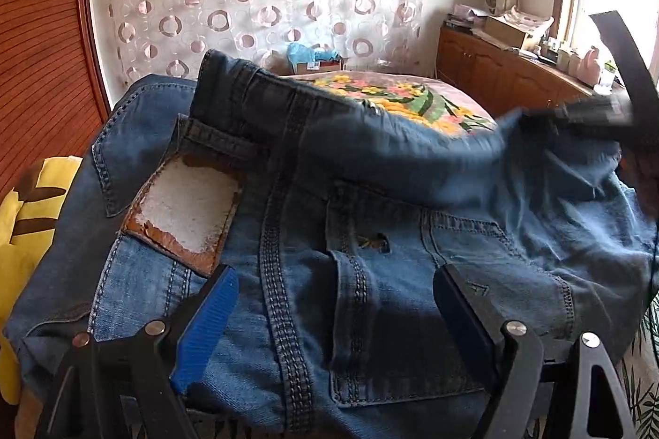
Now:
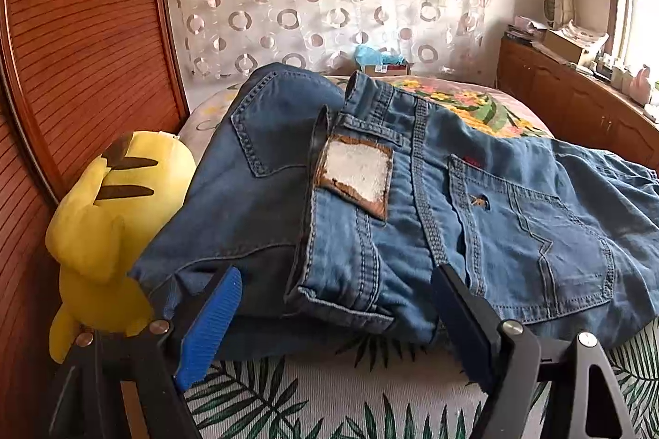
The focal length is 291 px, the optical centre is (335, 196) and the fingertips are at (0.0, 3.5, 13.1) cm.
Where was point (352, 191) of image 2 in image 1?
[168, 240]
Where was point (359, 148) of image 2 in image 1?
[202, 172]
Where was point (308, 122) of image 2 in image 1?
[165, 142]
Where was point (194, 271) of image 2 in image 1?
[40, 334]
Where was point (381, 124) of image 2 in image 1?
[238, 136]
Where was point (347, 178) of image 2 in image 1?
[168, 219]
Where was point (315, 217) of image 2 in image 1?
[105, 281]
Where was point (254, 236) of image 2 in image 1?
[86, 295]
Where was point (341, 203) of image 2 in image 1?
[152, 256]
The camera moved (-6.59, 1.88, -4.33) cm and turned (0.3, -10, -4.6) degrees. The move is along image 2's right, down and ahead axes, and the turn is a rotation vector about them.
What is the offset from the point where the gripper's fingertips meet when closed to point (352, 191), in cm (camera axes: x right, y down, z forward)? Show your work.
Match in image 1: (168, 240)
Lens distortion: too large to triangulate
Estimated depth ≈ 17.3 cm
Right of the camera = (x - centre x) * depth / focal length = (352 - 335) * 17.3 / 291 = 1.0 cm
Down from the camera = (y - centre y) * depth / focal length = (191 - 196) * 17.3 / 291 = -0.3 cm
From the fingertips = (right, down, depth) - fingertips = (1.0, -0.3, 17.3) - (0.0, 3.5, 13.1) = (1.0, -3.8, 4.2) cm
Between the fingers? no
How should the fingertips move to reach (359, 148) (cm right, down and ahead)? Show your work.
Match in image 1: (202, 172)
Lens distortion: too large to triangulate
Estimated depth ≈ 20.8 cm
Right of the camera = (x - centre x) * depth / focal length = (359 - 335) * 20.8 / 291 = 1.7 cm
Down from the camera = (y - centre y) * depth / focal length = (148 - 196) * 20.8 / 291 = -3.4 cm
From the fingertips = (right, down, depth) - fingertips = (1.7, -3.4, 20.8) - (0.0, 3.5, 13.1) = (1.7, -6.9, 7.7) cm
Between the fingers? no
